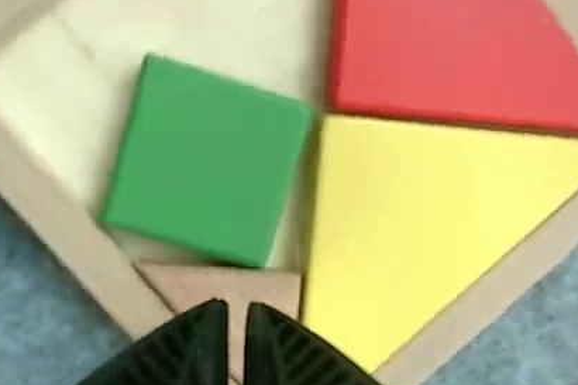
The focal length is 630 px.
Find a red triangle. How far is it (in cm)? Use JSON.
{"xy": [437, 16], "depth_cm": 13.5}
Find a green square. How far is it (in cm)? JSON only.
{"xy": [205, 158], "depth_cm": 13.0}
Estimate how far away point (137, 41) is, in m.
0.134
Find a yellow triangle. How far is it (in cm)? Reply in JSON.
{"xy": [422, 212], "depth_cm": 13.9}
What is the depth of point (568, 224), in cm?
14.5
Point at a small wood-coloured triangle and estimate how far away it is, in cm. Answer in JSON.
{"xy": [226, 281], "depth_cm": 13.8}
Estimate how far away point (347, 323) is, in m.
0.138
